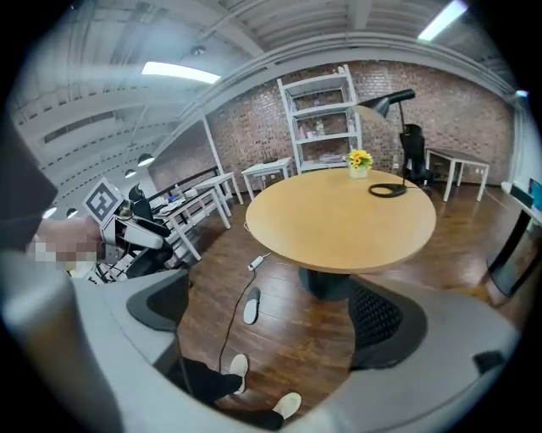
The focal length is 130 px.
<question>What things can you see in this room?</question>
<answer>There is a round wooden table with a black lamp and a pot of yellow flowers, along with white shelves, white tables, a brick wall and a wooden floor.</answer>
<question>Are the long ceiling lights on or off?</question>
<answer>They are on</answer>
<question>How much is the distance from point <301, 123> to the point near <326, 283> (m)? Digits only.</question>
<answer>3.04</answer>
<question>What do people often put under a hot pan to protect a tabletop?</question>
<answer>A trivet or heatproof mat</answer>
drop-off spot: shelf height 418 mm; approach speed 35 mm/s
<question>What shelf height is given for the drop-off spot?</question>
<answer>The shelf height for the drop-off spot is 418 mm.</answer>
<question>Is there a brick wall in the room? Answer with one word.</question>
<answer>Yes</answer>
